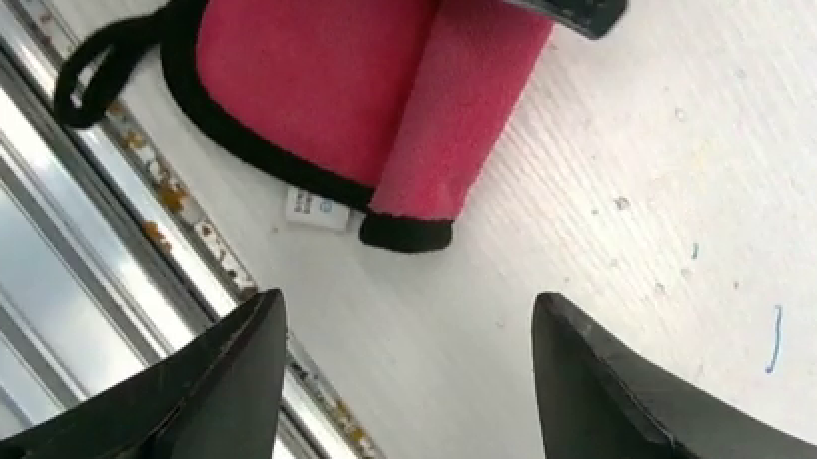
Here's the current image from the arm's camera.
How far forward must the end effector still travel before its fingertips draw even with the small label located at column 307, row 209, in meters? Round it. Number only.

0.08

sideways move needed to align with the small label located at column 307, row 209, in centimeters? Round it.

3 to the left

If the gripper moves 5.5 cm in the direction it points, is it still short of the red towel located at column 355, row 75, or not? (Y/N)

Y

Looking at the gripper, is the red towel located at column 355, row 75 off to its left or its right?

left

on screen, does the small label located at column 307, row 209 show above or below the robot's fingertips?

above

